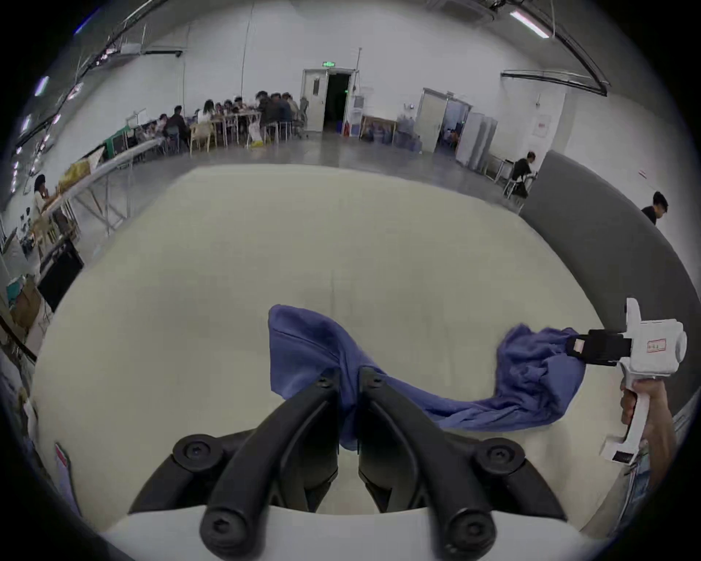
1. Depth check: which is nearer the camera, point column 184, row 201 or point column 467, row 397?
point column 467, row 397
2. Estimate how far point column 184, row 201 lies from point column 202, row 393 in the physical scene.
71.0 cm
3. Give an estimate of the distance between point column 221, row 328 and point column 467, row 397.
39.5 cm
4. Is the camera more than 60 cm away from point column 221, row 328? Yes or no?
no
